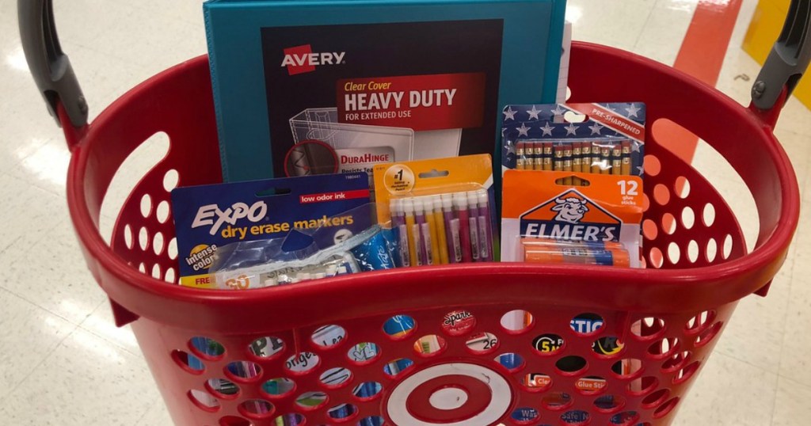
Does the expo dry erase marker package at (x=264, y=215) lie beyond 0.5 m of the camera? Yes.
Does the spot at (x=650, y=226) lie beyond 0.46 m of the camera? Yes.
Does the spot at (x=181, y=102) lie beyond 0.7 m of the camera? Yes.
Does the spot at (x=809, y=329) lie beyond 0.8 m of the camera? Yes.
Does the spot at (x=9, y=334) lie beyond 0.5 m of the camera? Yes.
